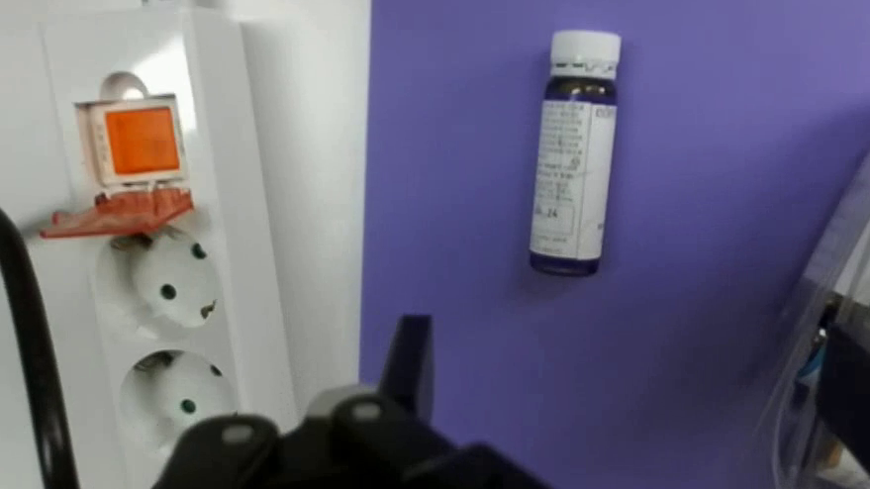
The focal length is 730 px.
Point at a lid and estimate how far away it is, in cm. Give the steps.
Position in the image: (585, 49)
Opposite edges: (552, 50), (619, 56)
Span in pixels = √((619 − 552)² + (56 − 50)²) = 67 px
True span ≈ 2.1 cm
Distance = focal length × true span / span in pixels = 730 × 2.1 / 67 = 22.9 cm
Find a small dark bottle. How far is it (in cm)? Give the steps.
Position in the image: (581, 97)
Opposite edges: (563, 274), (587, 31)
Span in pixels = √((587 − 563)² + (274 − 31)²) = 244 px
True span ≈ 7.6 cm
Distance = focal length × true span / span in pixels = 730 × 7.6 / 244 = 22.7 cm
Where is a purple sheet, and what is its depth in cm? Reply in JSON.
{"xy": [783, 8], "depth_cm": 23.7}
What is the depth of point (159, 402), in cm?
25.2
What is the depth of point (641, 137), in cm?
24.7
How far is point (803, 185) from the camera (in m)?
0.246
